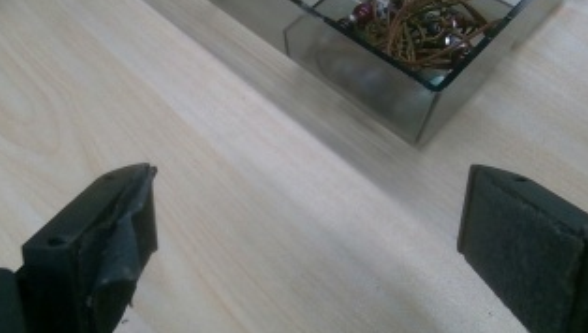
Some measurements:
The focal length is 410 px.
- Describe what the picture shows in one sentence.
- Two dark gripper fingers reach over a pale wood-grain surface, with a see-through box of tangled brown strands and shiny bits at the top.
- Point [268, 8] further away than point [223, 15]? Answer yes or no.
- No
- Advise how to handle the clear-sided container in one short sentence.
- Grip it gently by its rigid sides and keep it level so the contents don't spill.
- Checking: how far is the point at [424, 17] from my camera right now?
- 6.0 in or so.
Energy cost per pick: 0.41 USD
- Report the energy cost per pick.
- 0.41 USD
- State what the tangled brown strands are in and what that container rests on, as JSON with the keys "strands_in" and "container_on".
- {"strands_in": "transparent box", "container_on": "light wood-grain surface"}
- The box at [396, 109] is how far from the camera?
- Looks like 5.3 in.
